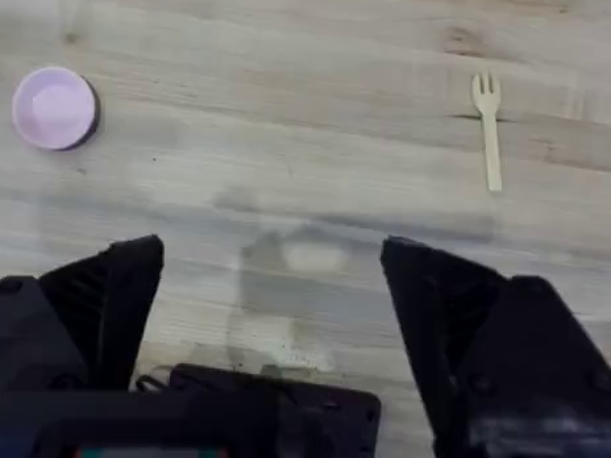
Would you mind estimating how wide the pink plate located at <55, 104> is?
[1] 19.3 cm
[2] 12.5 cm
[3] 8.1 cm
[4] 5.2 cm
[3] 8.1 cm
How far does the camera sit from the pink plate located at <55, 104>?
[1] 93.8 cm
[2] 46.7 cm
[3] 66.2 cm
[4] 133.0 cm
[2] 46.7 cm
